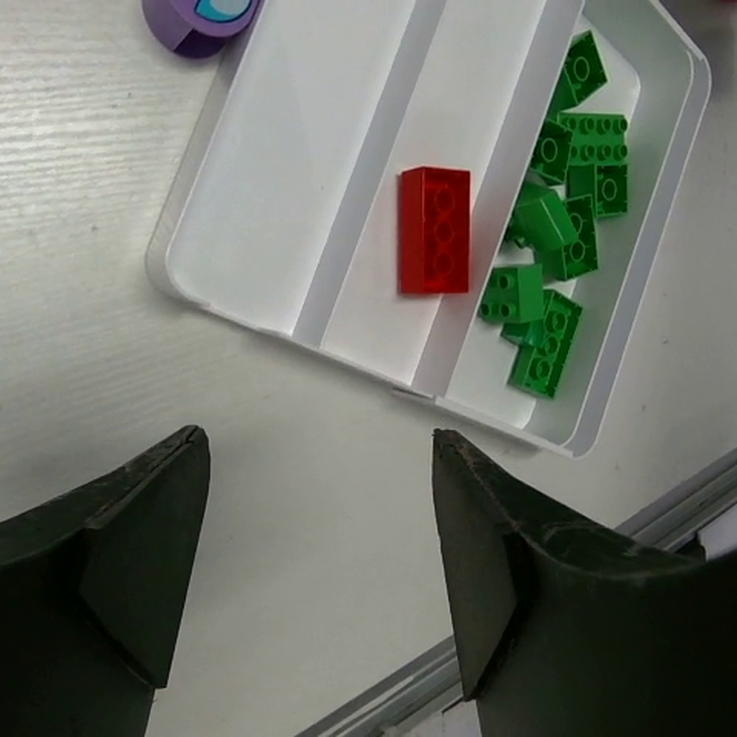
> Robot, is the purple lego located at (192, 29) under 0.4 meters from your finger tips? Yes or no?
yes
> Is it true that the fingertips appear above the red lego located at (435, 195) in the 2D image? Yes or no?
no
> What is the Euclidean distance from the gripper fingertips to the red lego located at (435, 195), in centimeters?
20.0 centimeters
